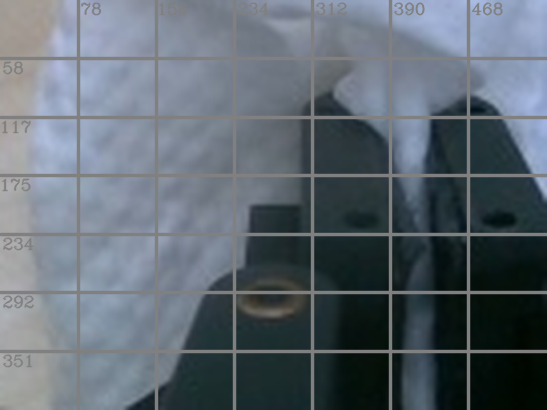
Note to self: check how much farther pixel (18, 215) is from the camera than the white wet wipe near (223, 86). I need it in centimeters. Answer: About 2.5 cm
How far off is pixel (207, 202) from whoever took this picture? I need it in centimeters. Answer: About 9.1 cm
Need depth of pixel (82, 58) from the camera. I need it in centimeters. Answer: About 8.7 cm
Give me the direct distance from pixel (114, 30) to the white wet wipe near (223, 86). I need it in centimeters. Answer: About 1.2 cm
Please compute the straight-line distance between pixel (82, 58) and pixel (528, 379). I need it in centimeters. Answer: About 5.2 cm
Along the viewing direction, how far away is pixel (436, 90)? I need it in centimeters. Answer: About 8.7 cm
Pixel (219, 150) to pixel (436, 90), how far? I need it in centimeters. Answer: About 2.3 cm
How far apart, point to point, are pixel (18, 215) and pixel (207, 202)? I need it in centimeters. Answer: About 3.4 cm
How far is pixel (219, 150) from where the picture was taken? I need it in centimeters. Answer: About 9.0 cm
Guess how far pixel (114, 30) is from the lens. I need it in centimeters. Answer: About 8.6 cm
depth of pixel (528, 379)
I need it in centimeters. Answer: About 7.3 cm
